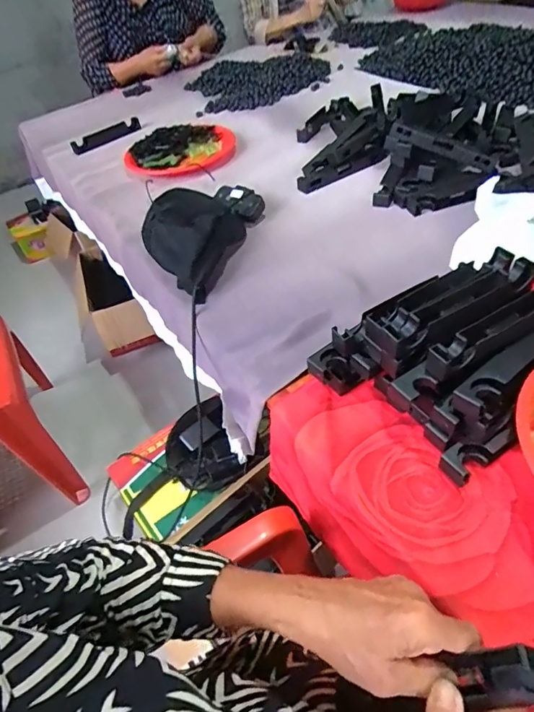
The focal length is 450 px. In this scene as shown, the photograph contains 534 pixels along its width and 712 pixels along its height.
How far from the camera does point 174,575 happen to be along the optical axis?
337 millimetres

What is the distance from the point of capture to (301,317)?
62.0 centimetres

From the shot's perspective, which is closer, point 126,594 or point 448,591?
point 126,594

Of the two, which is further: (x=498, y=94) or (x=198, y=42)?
(x=198, y=42)

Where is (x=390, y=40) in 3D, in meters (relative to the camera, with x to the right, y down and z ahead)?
(0.453, -1.157, 1.647)

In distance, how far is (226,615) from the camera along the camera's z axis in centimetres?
31.0

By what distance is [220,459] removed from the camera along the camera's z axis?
3.180 ft

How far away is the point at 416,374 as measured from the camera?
45.3 centimetres

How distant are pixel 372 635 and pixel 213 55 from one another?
6.662ft

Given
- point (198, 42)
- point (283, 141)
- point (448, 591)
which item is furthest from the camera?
point (198, 42)

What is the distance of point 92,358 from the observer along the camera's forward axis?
1.48 m

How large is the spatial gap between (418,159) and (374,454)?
62.8 centimetres

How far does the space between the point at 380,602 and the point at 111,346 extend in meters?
1.19

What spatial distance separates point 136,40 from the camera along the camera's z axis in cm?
175.9

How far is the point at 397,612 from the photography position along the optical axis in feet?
0.92

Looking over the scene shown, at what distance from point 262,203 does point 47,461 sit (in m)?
0.77

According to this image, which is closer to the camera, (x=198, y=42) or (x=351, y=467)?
(x=351, y=467)

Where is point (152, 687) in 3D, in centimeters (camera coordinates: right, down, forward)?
(-6.3, 18.2, 24.7)

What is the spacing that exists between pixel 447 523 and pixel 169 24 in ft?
6.65

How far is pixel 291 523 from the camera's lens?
0.48 m

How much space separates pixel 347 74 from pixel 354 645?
1.56 meters

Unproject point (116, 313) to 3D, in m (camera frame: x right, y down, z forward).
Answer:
(-0.446, -0.125, 1.334)

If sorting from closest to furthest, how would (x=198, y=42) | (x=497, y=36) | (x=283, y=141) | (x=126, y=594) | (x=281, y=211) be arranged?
(x=126, y=594)
(x=281, y=211)
(x=283, y=141)
(x=497, y=36)
(x=198, y=42)
